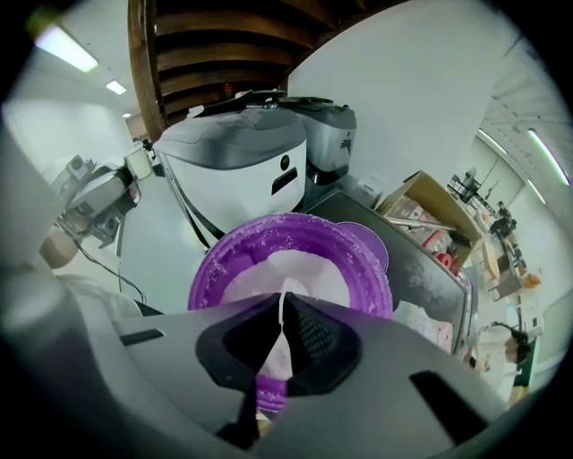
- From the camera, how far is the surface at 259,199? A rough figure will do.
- About 42 cm
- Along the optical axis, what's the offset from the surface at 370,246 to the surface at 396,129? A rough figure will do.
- About 46 cm
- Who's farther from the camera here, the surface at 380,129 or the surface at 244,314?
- The surface at 380,129
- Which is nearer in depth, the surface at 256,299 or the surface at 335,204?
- The surface at 256,299
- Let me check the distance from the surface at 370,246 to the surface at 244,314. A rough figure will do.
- About 33 cm
